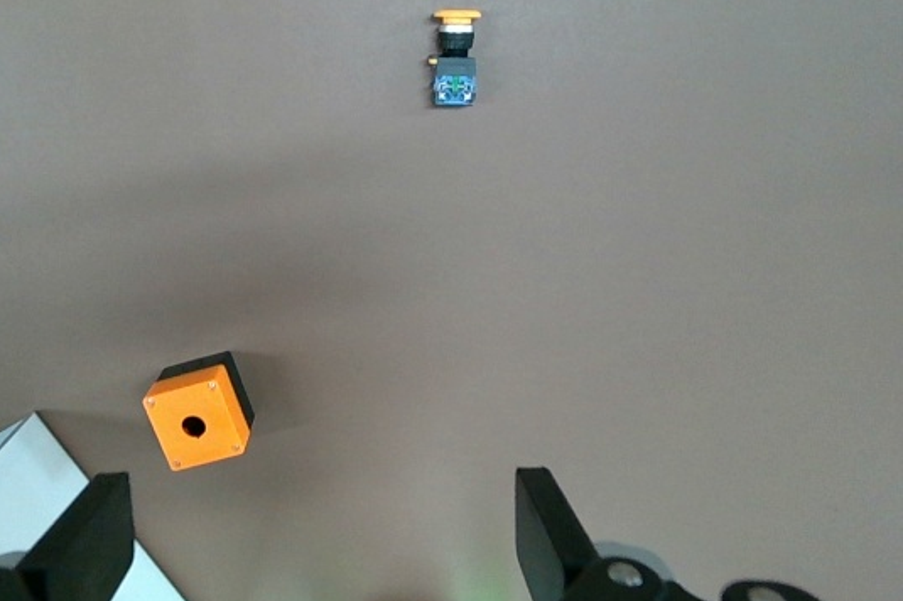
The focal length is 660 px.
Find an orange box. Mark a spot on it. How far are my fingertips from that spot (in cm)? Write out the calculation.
Where the fingertips would meet: pixel (323, 481), depth ~ 16.4 cm
Orange box: pixel (200, 411), depth ~ 58.4 cm
Forward = object depth - fingertip depth = 58.4 - 16.4 = 42.0 cm
Right of the fingertips ~ -13.9 cm
Down from the fingertips ~ 9.0 cm
Total distance = sqrt(forward**2 + right**2 + down**2) = sqrt(42.0**2 + (-13.9)**2 + 9.0**2) = 45.1 cm
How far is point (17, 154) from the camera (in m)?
0.587
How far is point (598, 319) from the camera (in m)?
0.625
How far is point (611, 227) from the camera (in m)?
0.601
